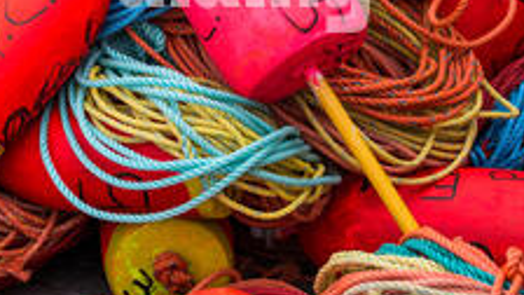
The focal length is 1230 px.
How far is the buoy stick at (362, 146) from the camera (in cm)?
225.6
